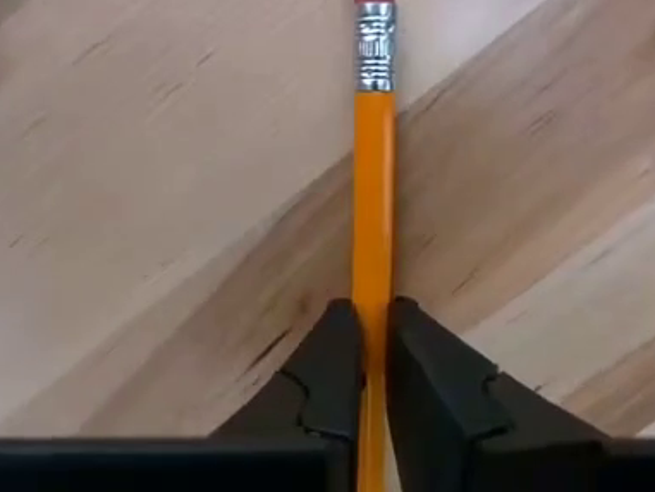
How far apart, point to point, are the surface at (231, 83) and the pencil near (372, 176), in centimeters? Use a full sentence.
The pencil near (372, 176) lies at a distance from the surface at (231, 83) of about 2.9 centimeters.
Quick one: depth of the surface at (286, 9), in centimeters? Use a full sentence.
The depth of the surface at (286, 9) is 9.3 centimeters.
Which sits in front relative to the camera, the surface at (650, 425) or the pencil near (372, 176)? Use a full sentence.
Of the surface at (650, 425) and the pencil near (372, 176), the one in front from the camera's view is the pencil near (372, 176).
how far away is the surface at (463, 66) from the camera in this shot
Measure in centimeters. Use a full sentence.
From the lens, the surface at (463, 66) is about 9.8 centimeters away.
